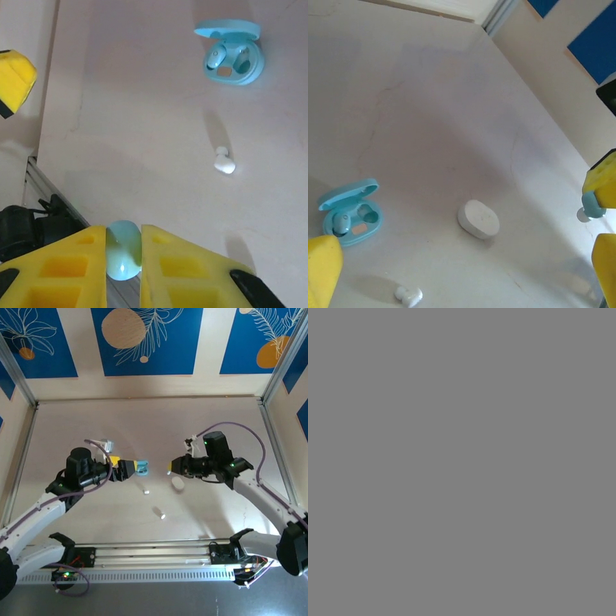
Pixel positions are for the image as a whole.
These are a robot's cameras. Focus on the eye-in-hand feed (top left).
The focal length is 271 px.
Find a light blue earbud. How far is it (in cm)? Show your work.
Position in the image: (123, 250)
Edges: (124, 220), (124, 280)
Span in the image = 280 - 220 = 60 px
Real span: about 1.9 cm
Distance from the camera = focal length * real span / span in the image = 271 * 1.9 / 60 = 8.6 cm
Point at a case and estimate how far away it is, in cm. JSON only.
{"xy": [233, 53], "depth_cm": 24.7}
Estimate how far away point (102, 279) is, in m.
0.061
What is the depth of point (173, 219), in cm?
32.2
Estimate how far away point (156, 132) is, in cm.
35.1
